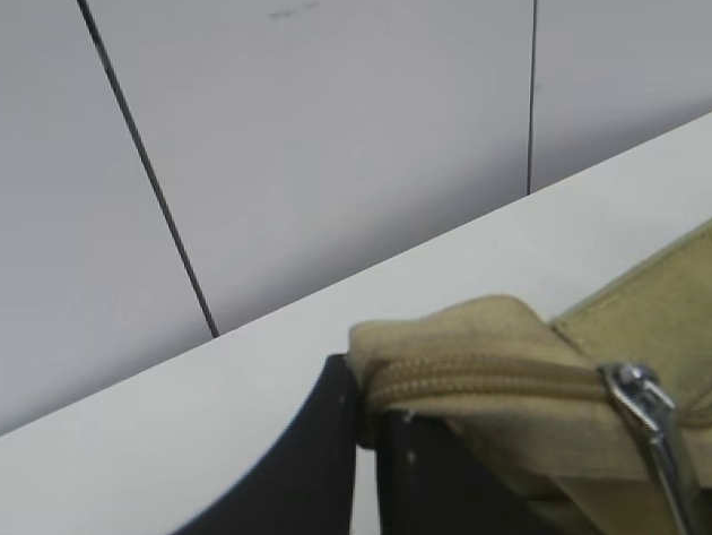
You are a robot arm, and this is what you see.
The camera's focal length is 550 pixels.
How far is the zipper at x=492, y=379 located from the spot at x=399, y=201? About 0.445 m.
Say which is nearer to the lens: the zipper at x=492, y=379 or the spot at x=399, y=201. The zipper at x=492, y=379.
So how far away from us is the spot at x=689, y=369 in this picture? About 0.154 m.
How far is the spot at x=119, y=78 from where the picture was taken? About 0.361 m.
